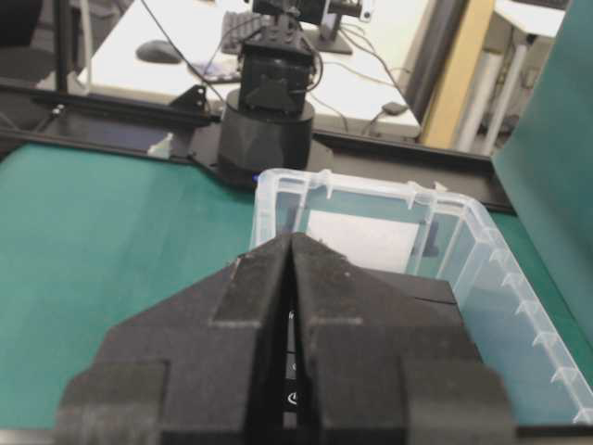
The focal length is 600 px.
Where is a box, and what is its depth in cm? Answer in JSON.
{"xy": [412, 229], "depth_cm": 51.5}
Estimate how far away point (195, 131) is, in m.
0.883
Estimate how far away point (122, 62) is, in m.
1.165
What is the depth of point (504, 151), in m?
0.931
